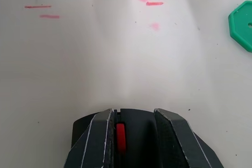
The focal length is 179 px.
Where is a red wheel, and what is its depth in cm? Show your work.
Location: (120, 136)
Opposite edges: (120, 123), (121, 153)
Size in pixels = sqrt((121 - 120)^2 + (153 - 123)^2) = 30 px
Real size: about 1.6 cm
Depth = focal length * real size / size in pixels = 179 * 1.6 / 30 = 9.5 cm
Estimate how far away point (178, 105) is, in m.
0.120
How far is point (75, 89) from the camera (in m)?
0.123
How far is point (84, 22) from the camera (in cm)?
13.9
